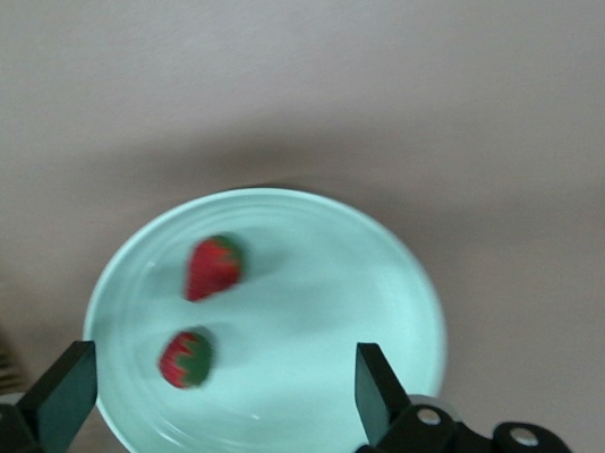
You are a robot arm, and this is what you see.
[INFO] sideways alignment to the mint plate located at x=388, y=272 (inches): right by 3
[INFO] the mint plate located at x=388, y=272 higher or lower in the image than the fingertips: higher
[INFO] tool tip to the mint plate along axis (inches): 3
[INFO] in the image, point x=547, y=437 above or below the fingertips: below
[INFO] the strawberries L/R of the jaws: left
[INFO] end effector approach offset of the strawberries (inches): 3
